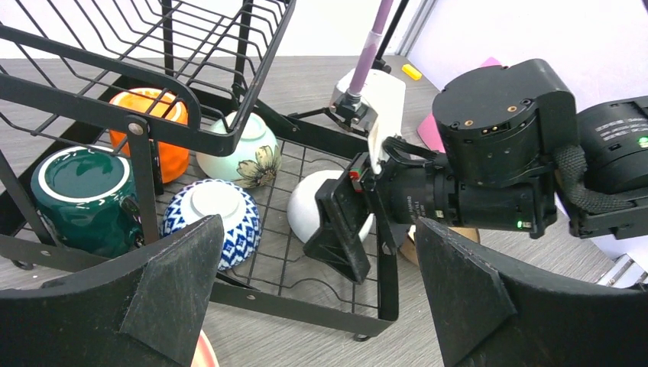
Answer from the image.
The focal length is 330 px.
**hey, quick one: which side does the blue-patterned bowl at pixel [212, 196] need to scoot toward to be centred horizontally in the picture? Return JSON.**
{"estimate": "right"}

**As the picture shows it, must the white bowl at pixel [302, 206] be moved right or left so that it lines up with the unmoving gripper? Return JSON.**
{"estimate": "right"}

